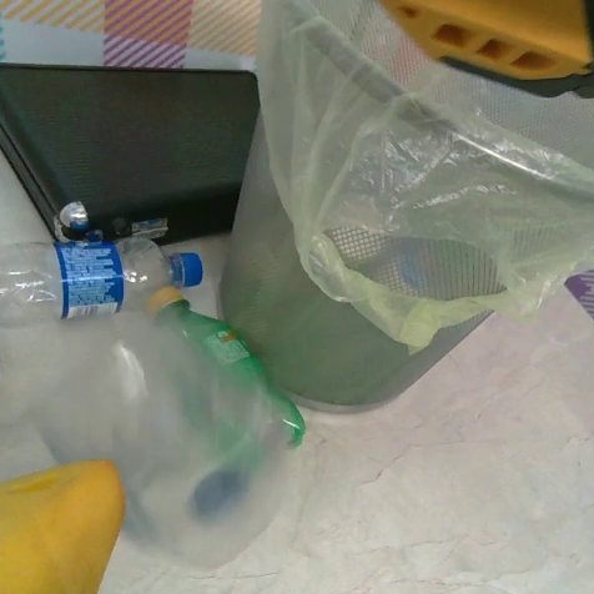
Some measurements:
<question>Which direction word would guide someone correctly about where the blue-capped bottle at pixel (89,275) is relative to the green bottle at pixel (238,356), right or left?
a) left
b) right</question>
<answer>a</answer>
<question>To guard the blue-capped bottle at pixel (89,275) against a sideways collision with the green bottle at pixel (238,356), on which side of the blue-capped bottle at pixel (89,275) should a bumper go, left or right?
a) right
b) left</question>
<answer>a</answer>
